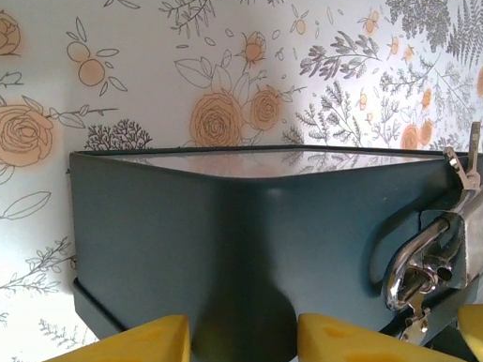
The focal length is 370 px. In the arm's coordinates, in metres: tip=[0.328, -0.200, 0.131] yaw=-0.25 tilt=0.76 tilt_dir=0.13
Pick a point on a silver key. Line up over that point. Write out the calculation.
Silver key: at (456, 165)
Where the gripper would land: (242, 330)
Error right in the image ≈ 0.105 m
Error up in the image ≈ 0.034 m
Image right, in the arm's axes = (cos(yaw), sin(yaw)) = (cos(-0.25), sin(-0.25)) = (0.969, -0.247)
Image up, in the arm's axes = (-sin(yaw), cos(yaw)) = (0.247, 0.969)
Move = error right × image right + error up × image up = 0.105 × (0.969, -0.247) + 0.034 × (0.247, 0.969) = (0.110, 0.007) m
Goal = tip + move = (0.328, -0.200) + (0.110, 0.007) = (0.438, -0.193) m
Distance to move = √(0.110² + 0.007²) = 0.110 m
Lined up already (within 0.02 m)? 0.110 ≥ 0.02, so no
